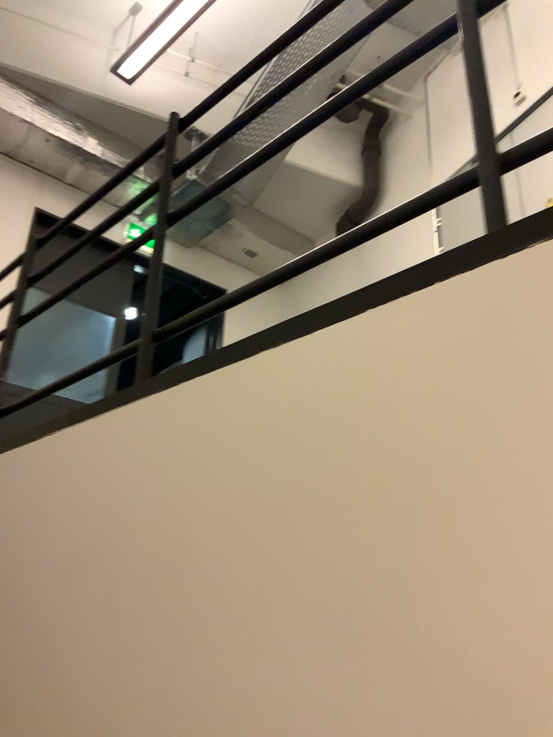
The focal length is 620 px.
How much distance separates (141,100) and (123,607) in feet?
14.1

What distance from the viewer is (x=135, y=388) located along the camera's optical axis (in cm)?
149

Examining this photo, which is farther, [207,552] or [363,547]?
[207,552]

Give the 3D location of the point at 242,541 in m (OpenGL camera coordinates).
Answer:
(-0.06, -0.31, -1.04)

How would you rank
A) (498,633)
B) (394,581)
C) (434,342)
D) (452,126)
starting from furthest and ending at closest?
(452,126) → (434,342) → (394,581) → (498,633)

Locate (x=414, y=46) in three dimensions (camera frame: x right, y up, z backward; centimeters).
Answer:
(31, 71, -139)

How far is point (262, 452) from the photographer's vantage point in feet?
3.57

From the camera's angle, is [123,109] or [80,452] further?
[123,109]

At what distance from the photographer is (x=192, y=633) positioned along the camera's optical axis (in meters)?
1.05

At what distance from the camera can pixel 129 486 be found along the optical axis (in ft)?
4.41

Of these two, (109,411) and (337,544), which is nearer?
(337,544)

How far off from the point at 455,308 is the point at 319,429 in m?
0.29

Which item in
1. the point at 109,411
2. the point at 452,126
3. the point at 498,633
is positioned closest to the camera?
the point at 498,633

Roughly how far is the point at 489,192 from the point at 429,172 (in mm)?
3645

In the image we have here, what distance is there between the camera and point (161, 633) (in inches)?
43.5

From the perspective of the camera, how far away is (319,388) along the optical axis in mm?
1045

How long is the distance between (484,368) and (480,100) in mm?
519

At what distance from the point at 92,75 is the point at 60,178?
2.70ft

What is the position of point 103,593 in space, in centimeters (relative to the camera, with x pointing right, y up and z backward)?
(-35, -48, -127)

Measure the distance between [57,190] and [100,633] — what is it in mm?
4415

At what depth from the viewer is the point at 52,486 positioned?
5.25ft

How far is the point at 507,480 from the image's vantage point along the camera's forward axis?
0.76 metres

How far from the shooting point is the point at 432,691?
0.73 m
